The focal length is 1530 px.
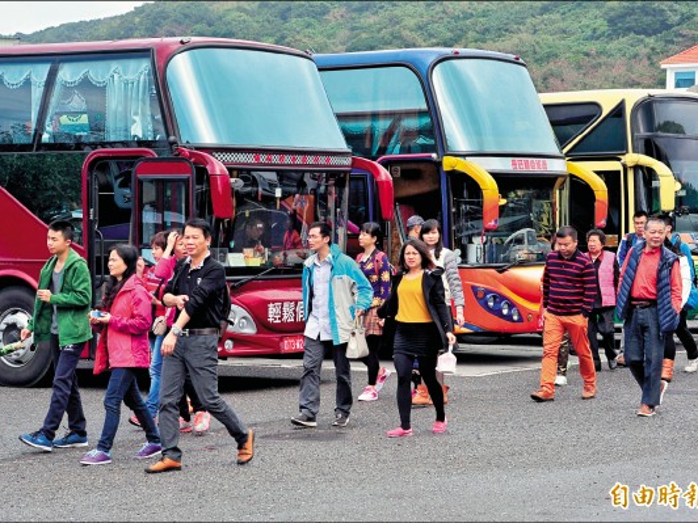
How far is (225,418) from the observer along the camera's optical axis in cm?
1019

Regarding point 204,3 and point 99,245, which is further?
point 204,3

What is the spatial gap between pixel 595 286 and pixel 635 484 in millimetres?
4840

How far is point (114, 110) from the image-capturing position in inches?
590

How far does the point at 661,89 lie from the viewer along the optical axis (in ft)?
71.3

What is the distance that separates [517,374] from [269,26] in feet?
43.2

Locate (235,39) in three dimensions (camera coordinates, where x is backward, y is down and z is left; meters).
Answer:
(-15.36, -2.23, 1.14)

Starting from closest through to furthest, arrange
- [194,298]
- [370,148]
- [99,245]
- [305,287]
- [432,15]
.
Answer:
[194,298] → [305,287] → [99,245] → [370,148] → [432,15]

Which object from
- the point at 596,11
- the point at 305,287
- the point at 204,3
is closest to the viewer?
the point at 305,287

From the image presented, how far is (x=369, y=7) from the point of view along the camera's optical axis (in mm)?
41664

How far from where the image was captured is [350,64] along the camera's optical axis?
19.1m

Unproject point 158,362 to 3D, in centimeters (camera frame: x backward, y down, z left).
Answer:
(-1177, 78, 147)

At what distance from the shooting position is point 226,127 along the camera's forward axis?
48.4ft

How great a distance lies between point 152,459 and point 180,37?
571cm

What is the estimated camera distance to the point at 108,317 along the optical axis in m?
10.4

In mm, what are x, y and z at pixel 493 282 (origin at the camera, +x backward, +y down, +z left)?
(-18019, 247, -1705)

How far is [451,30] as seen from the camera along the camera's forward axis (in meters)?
41.1

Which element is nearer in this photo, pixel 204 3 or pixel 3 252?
pixel 3 252

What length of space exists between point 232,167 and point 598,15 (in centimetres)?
3640

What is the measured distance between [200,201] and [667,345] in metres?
4.79

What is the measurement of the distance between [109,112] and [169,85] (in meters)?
0.75

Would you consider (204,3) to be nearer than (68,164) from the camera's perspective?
No

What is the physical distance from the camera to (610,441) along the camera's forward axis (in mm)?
11122
